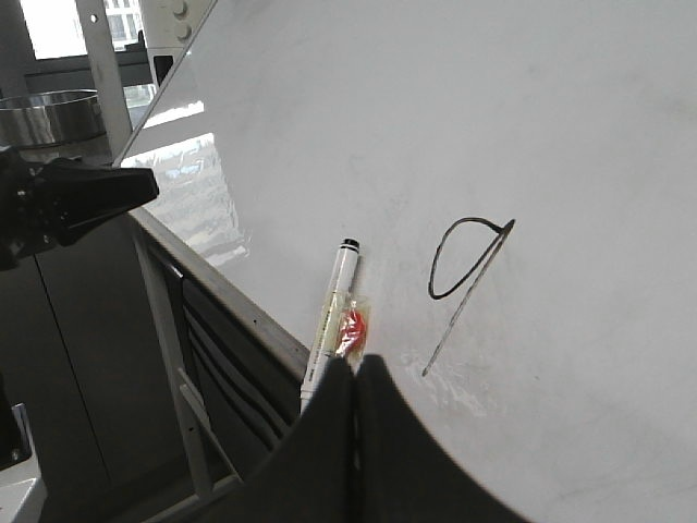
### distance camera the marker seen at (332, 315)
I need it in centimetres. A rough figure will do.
37 centimetres

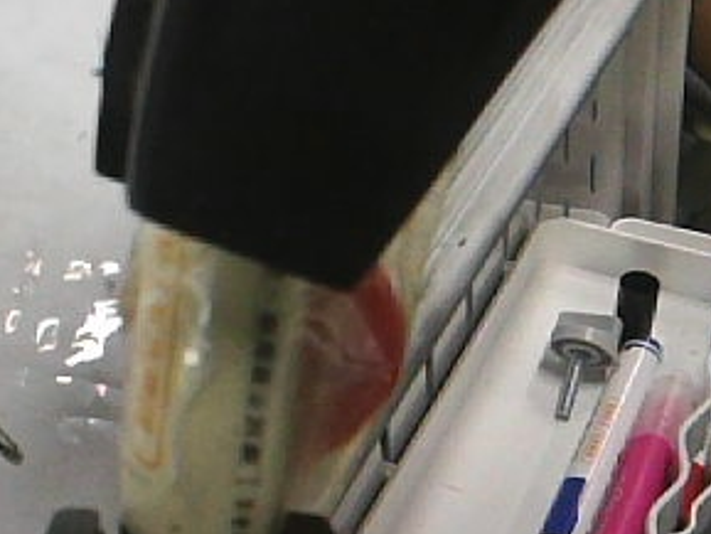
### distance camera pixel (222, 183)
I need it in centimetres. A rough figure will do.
9 centimetres

